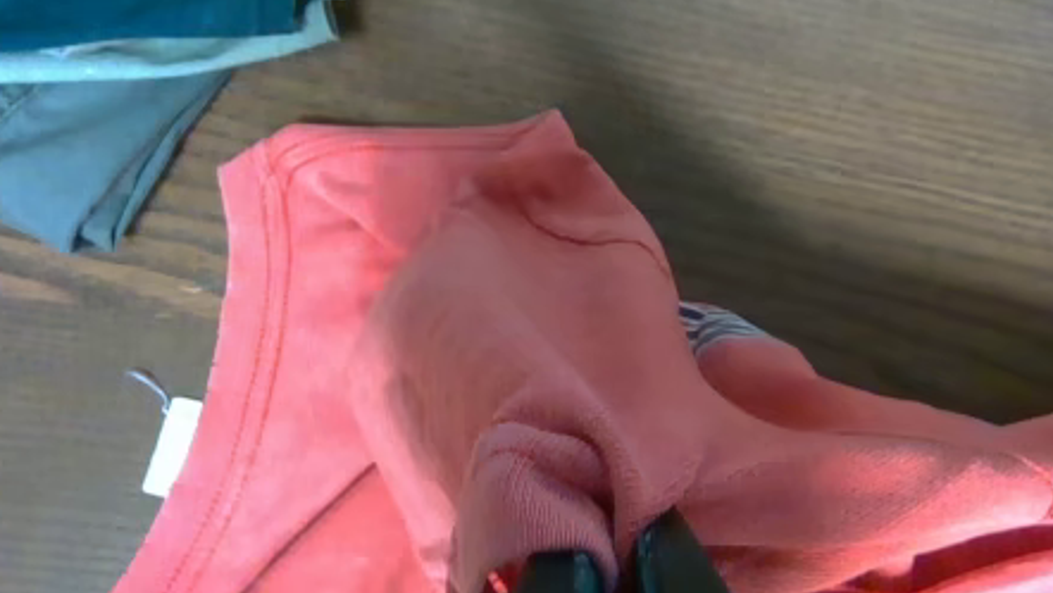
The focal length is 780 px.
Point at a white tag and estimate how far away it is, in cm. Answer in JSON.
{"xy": [179, 420], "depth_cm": 26.2}
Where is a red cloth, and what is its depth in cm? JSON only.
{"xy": [1011, 563], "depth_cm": 27.9}
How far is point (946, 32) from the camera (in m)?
0.364
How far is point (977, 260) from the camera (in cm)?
34.0
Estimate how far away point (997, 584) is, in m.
0.275
